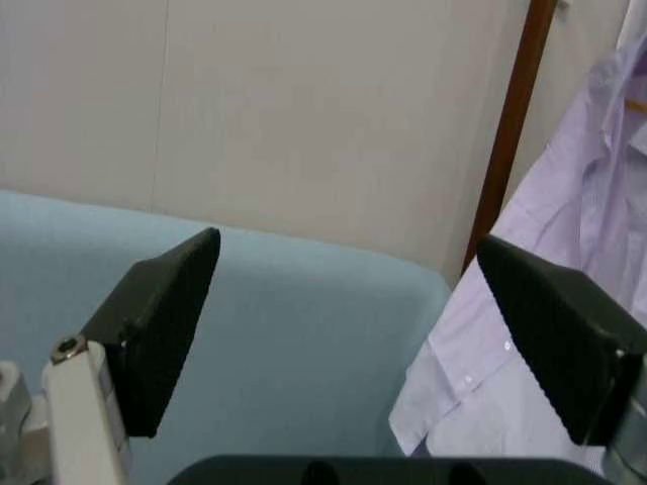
real distance the point at 417,304 to the point at 43,182: 0.745 m
Euclidean distance the point at 400,330 to the point at 424,301: 0.072 m
the point at 19,176 ↔ the point at 370,397 distance: 0.756 m
the point at 417,304 z distance from camera: 0.732 m
farthest of the point at 43,182 and the point at 370,397: the point at 370,397
